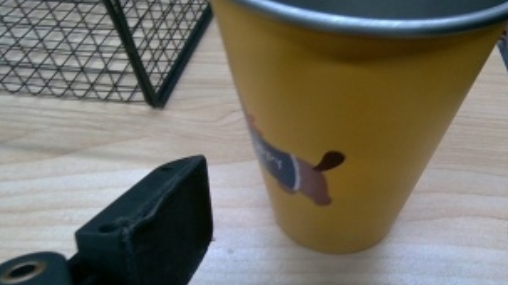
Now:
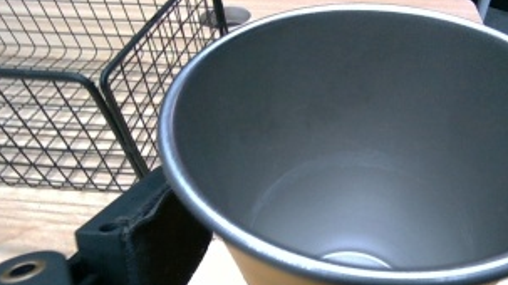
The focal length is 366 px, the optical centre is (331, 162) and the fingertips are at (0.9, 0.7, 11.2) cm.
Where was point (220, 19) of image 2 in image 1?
out of view
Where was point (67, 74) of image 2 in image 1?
out of view
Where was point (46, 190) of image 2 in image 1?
[47, 98]
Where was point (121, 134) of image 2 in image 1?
[124, 34]
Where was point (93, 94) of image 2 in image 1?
out of view
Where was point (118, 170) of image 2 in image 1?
[120, 75]
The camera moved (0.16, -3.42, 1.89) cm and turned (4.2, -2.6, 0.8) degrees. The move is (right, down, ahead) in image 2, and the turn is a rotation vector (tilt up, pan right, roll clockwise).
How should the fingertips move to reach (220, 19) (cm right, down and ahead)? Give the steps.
Same point in image 1: out of view, so can't triangulate
Depth by eye ≈ 26.3 cm
Right of the camera = (x − centre x) × depth ÷ focal length = (220 − 331) × 26.3 ÷ 366 = -8.0 cm
Down from the camera = (y − centre y) × depth ÷ focal length = (19 − 162) × 26.3 ÷ 366 = -10.3 cm
From the fingertips = (right, down, depth) − fingertips = (-8.0, -10.3, 26.3) − (0.9, 0.7, 11.2) = (-8.9, -11.0, 15.1) cm
Between the fingers? no
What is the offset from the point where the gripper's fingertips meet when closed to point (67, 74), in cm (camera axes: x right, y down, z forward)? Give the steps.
Same point in image 1: out of view, so can't triangulate
Depth by eye ≈ 13.7 cm
Right of the camera = (x − centre x) × depth ÷ focal length = (67 − 331) × 13.7 ÷ 366 = -9.9 cm
Down from the camera = (y − centre y) × depth ÷ focal length = (74 − 162) × 13.7 ÷ 366 = -3.3 cm
From the fingertips = (right, down, depth) − fingertips = (-9.9, -3.3, 13.7) − (0.9, 0.7, 11.2) = (-10.8, -4.0, 2.5) cm
Between the fingers? no
